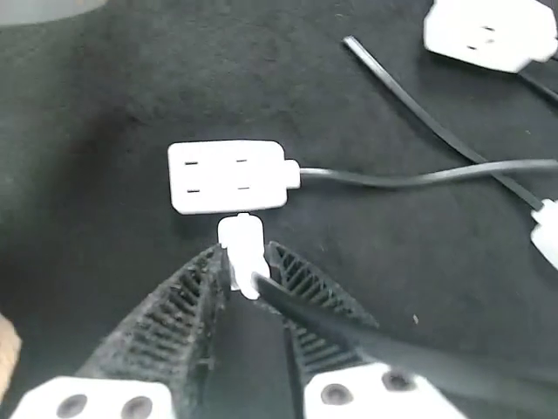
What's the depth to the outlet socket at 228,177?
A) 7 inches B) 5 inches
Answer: A
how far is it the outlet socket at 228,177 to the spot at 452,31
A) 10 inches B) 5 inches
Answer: B
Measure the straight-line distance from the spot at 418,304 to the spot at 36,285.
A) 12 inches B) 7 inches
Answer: B
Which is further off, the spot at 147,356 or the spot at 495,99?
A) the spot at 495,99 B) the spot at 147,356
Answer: A
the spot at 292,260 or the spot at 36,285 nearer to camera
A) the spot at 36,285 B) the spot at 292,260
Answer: B
